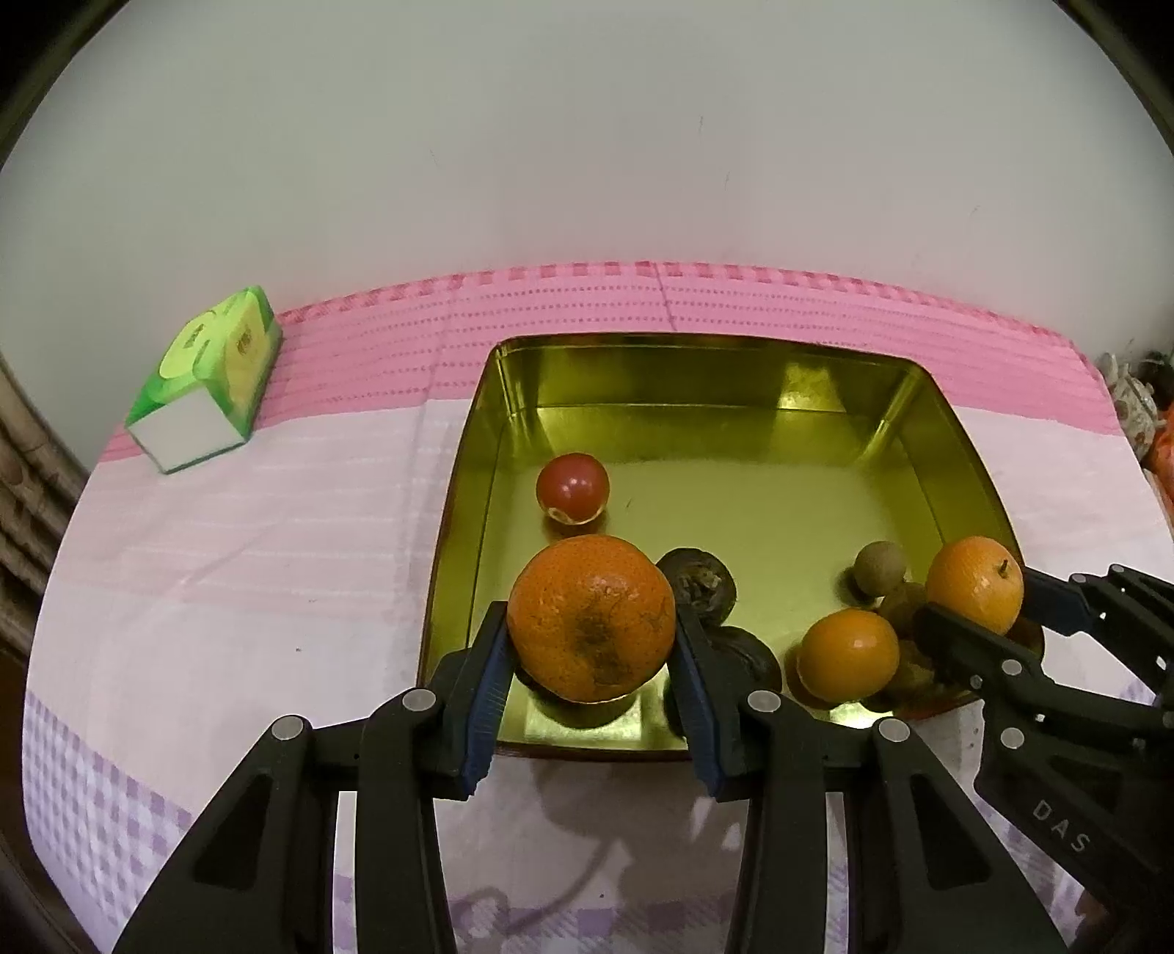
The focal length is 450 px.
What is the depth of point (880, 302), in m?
0.316
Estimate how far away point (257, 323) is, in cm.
27.1
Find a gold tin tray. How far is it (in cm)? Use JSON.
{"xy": [772, 455], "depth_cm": 22.4}
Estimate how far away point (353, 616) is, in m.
0.179
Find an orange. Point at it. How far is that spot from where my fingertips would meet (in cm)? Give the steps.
Where the fingertips would meet: pixel (588, 613), depth ~ 13.1 cm
Orange: pixel (588, 614), depth ~ 9.7 cm
Ahead = object depth - fingertip depth = 9.7 - 13.1 = -3.4 cm
Right of the fingertips ~ 0.0 cm
Down from the fingertips ~ -0.9 cm
Straight-line distance = sqrt(ahead**2 + right**2 + down**2) = sqrt((-3.4)**2 + 0.0**2 + (-0.9)**2) = 3.5 cm
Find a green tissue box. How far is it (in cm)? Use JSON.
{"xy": [218, 395], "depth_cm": 21.6}
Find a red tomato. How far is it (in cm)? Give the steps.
Position in the image: (572, 488)
Edges: (536, 489), (609, 489)
Size in the image = 609 - 536 = 73 px
Physical size ~ 3.1 cm
Depth = focal length * physical size / size in the image = 450 * 3.1 / 73 = 19.1 cm
